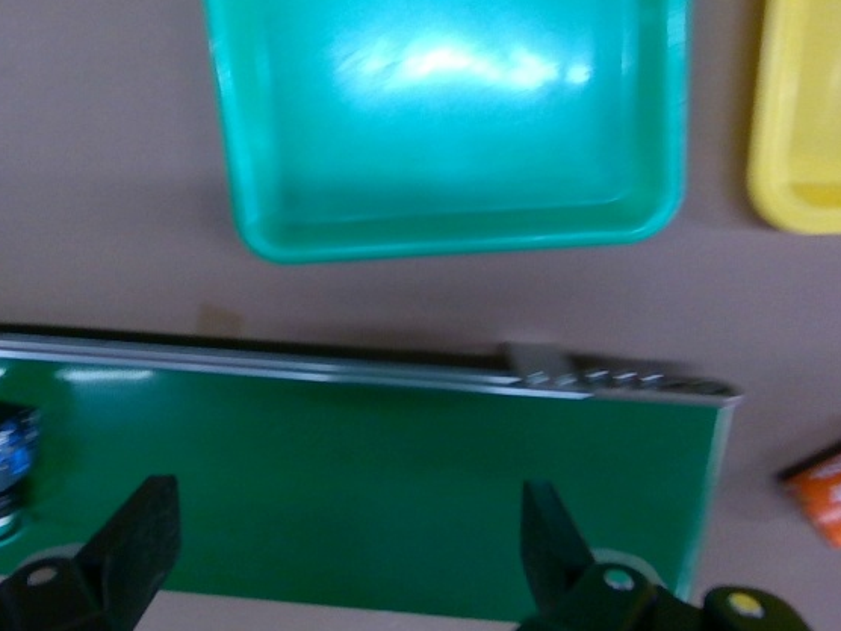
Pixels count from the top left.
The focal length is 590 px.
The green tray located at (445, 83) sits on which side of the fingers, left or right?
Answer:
right
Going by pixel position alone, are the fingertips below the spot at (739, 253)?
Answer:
yes
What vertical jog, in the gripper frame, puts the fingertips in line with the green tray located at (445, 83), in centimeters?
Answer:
15.3 cm up
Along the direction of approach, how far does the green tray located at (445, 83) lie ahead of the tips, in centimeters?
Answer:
~19.1 cm
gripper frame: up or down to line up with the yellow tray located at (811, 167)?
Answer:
up
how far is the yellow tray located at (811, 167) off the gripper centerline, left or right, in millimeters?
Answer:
251 mm to the right
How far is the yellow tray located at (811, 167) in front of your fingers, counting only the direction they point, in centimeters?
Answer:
~17.9 cm
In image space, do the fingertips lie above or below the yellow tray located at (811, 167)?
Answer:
below
